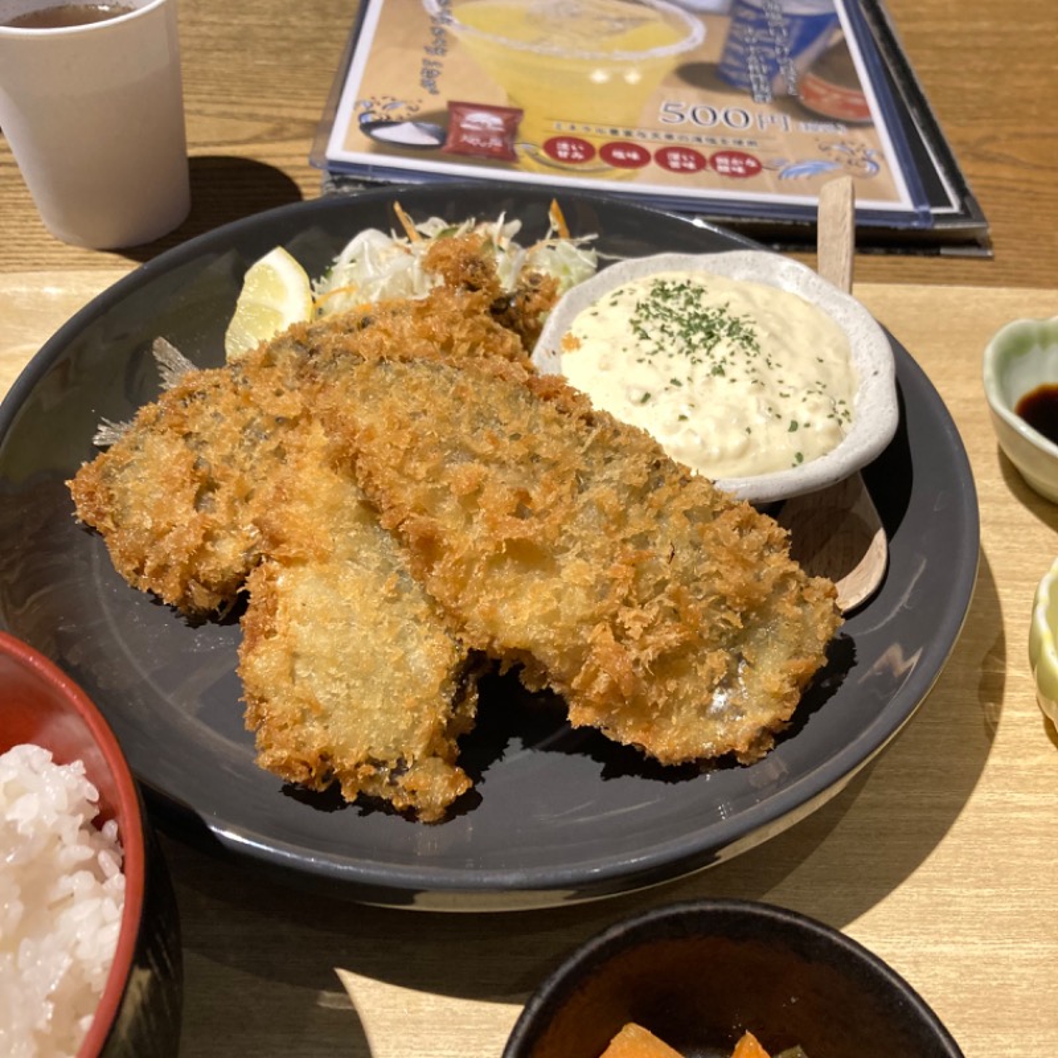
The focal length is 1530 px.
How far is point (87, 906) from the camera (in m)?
0.286
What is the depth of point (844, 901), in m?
0.340
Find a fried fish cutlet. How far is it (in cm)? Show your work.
Location: (304, 553)
Edges: (257, 351), (368, 795)
Size in the image = √((368 - 257)² + (795 - 351)²) = 458 px
Actual size ≈ 10.9 cm
Depth = focal length × actual size / size in the image = 1530 × 10.9 / 458 = 36.4 cm
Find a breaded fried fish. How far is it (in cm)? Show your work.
Location: (586, 553)
Edges: (336, 378), (796, 704)
Size in the image = √((796 - 336)² + (704 - 378)²) = 564 px
Actual size ≈ 12.9 cm
Depth = focal length × actual size / size in the image = 1530 × 12.9 / 564 = 35.0 cm
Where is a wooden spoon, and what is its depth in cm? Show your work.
Location: (844, 505)
Edges: (832, 180), (844, 612)
Size in the image = √((844 - 832)² + (612 - 180)²) = 432 px
Actual size ≈ 11.5 cm
Depth = focal length × actual size / size in the image = 1530 × 11.5 / 432 = 40.7 cm
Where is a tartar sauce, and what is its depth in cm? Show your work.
Location: (716, 370)
Edges: (568, 333), (851, 405)
Size in the image = √((851 - 568)² + (405 - 333)²) = 292 px
Actual size ≈ 7.9 cm
Depth = focal length × actual size / size in the image = 1530 × 7.9 / 292 = 41.4 cm
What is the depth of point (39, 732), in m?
0.304
